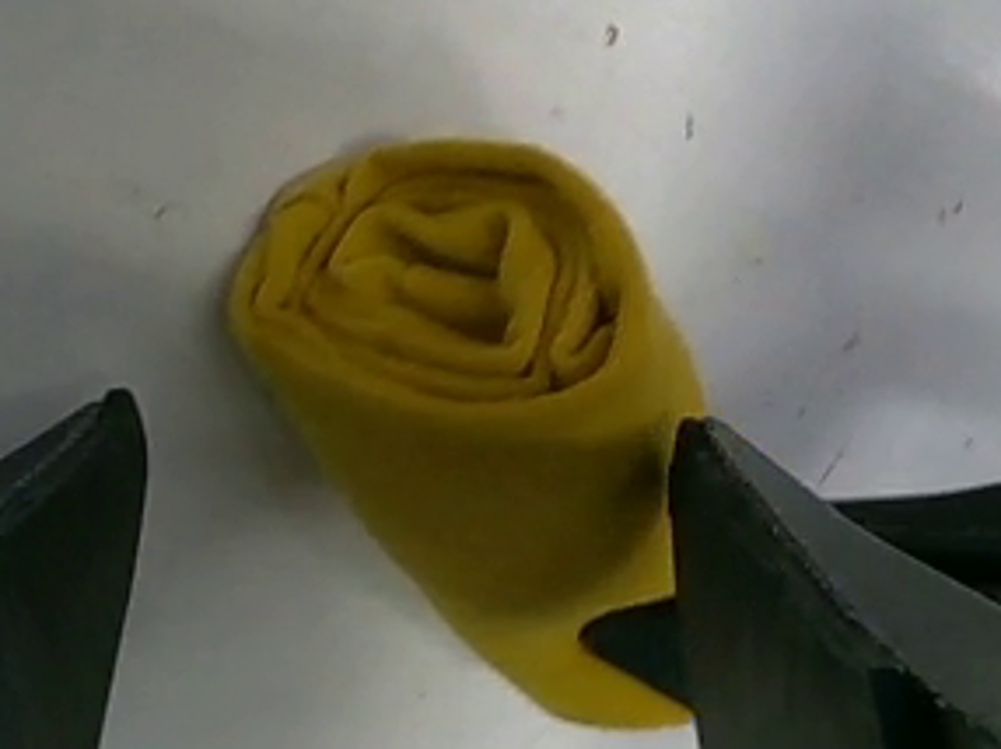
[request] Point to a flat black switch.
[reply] I don't see the flat black switch anywhere in the frame.
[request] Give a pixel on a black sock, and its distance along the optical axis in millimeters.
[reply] The camera can't see the black sock from here.
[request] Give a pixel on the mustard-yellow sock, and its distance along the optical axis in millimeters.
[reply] (x=474, y=369), 159 mm
